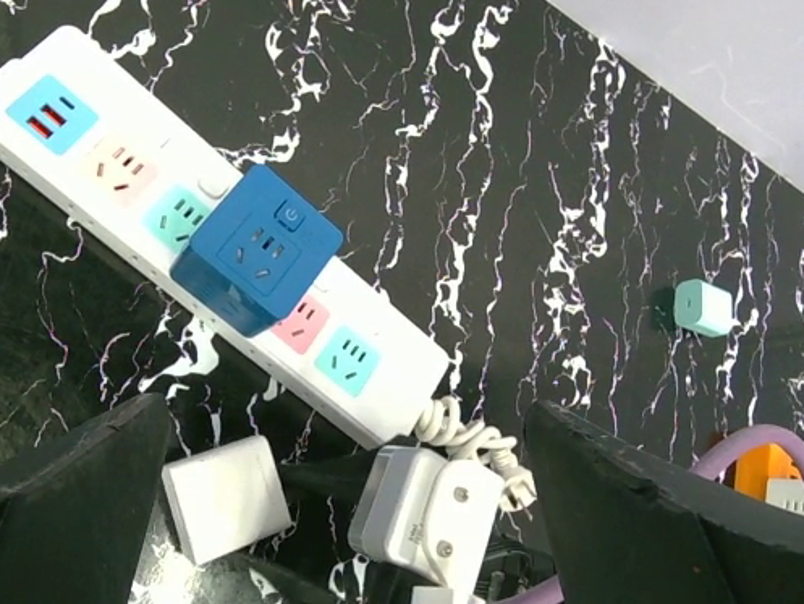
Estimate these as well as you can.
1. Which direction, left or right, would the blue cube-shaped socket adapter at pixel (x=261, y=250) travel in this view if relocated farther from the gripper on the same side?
Left.
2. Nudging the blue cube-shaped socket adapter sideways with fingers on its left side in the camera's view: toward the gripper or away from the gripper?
Toward the gripper.
